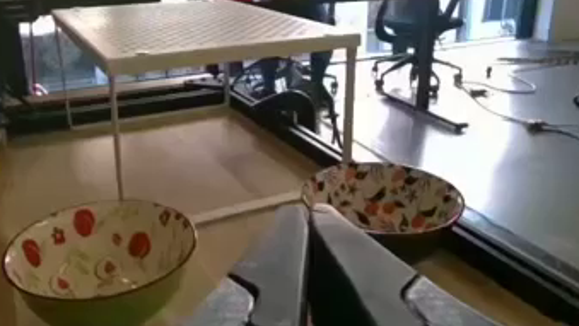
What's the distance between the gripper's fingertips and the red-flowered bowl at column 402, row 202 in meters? 0.372 m.
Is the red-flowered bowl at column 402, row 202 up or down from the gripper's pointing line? Down.
